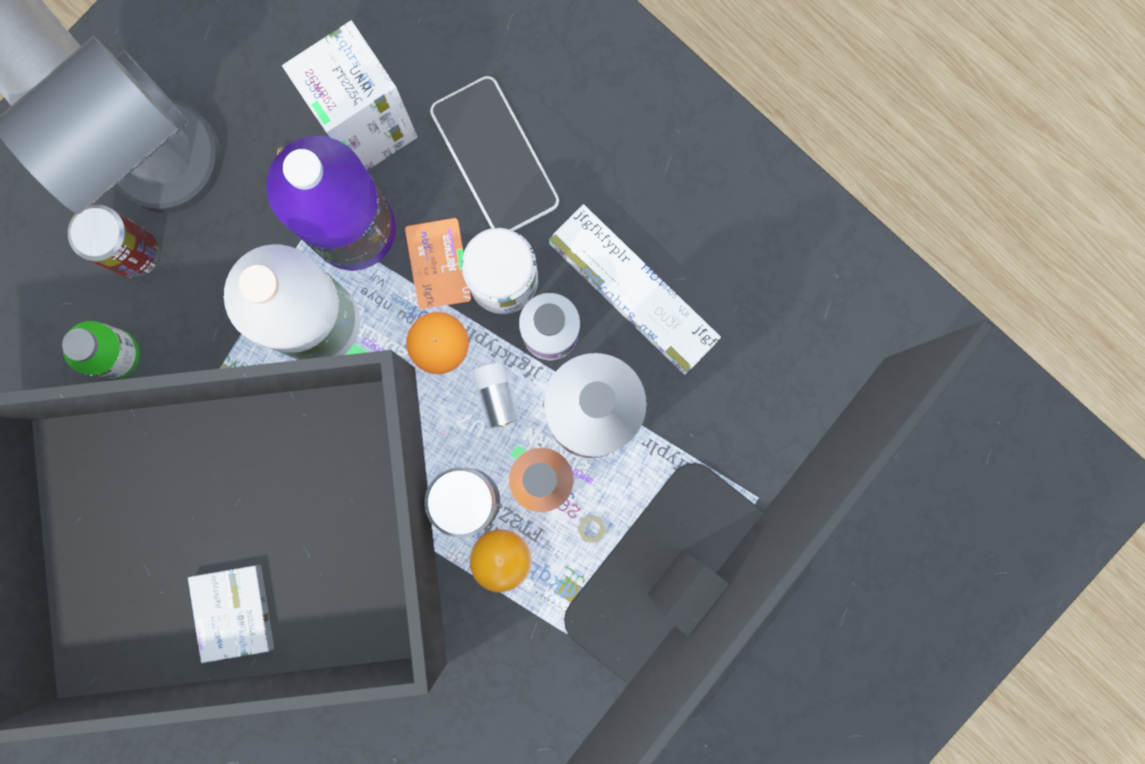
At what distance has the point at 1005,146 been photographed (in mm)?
2492

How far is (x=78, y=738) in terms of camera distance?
1570 mm

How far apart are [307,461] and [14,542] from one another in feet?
0.943

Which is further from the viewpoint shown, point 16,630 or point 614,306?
point 614,306

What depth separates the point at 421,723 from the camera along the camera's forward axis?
1572mm

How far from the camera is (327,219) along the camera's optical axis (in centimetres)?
135.0

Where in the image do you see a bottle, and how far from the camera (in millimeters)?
(541, 479), 1356 millimeters

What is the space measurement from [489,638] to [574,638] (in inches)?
3.39

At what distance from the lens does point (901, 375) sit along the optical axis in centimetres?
128.4

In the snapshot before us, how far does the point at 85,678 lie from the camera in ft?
5.147

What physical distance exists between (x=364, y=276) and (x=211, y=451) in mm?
234

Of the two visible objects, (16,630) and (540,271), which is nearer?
(16,630)

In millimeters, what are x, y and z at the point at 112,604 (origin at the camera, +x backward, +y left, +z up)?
(-1574, 461, -223)

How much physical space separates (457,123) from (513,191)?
91 mm

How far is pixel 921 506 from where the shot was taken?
1.588 m

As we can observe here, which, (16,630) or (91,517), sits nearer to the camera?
(16,630)

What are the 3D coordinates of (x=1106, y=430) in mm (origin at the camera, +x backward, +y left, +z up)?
(-1594, -541, -49)

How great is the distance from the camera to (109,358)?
1.507m
